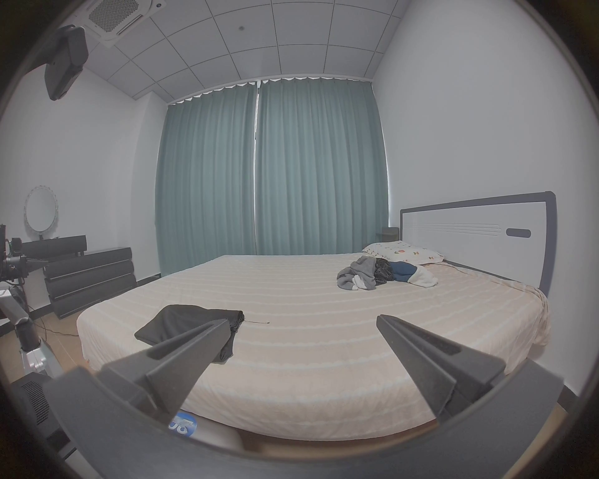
[request] Taking depth into account, what's the distance between the spot at pixel (430,225) and the spot at pixel (334,261)? (in feet) Digits only.
[reply] 2.9
[request] Is the spot at pixel (270,93) at less than 3 ft from the camera?
[reply] no
[request] Please tell me the depth of the spot at pixel (371,190) as seen from the camera. (in feet) Digits only.
[reply] 6.1
